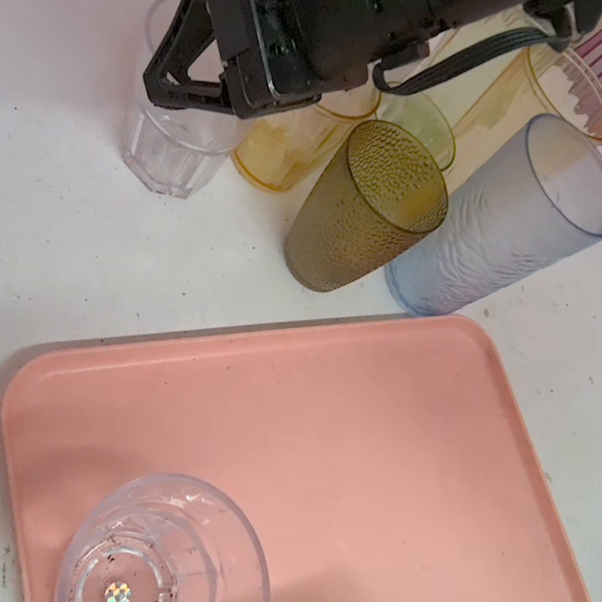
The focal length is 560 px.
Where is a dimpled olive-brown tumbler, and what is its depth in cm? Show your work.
Position in the image: (378, 199)
Endpoints: (317, 181), (409, 247)
Apparent size = sqrt((409 - 317)**2 + (247 - 181)**2) = 113 px
Actual size ~ 6.9 cm
Distance = focal length * actual size / apparent size = 560 * 6.9 / 113 = 34.2 cm
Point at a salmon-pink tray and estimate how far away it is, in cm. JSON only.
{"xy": [356, 431], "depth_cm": 38.1}
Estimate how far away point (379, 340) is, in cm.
41.7
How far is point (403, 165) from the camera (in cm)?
35.9
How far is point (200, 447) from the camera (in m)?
0.330
